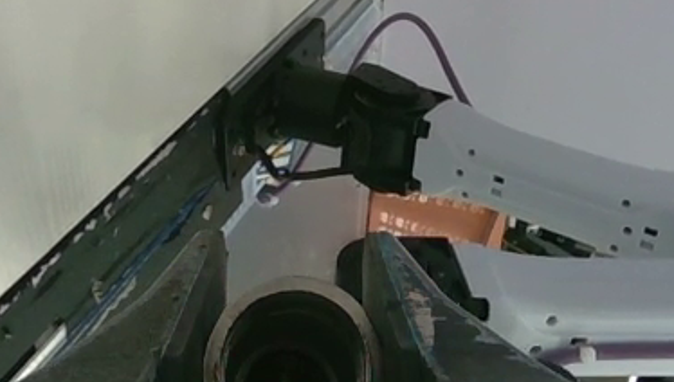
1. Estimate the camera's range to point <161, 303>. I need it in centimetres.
10.0
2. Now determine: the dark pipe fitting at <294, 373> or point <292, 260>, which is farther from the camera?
point <292, 260>
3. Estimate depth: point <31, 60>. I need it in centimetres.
36.7
